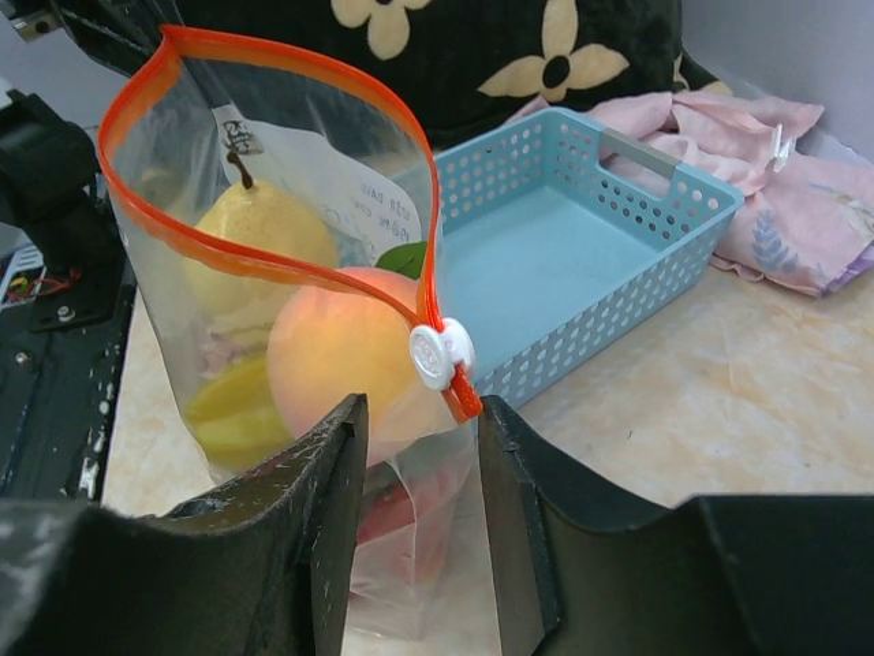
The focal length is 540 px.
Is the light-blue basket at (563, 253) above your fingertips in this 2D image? Yes.
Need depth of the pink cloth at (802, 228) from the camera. About 44.2 cm.
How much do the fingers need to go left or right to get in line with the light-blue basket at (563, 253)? 12.0 cm right.
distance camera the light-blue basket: About 49.0 cm.
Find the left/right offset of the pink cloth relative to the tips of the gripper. 31.0 cm right.
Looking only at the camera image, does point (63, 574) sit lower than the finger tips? Yes.
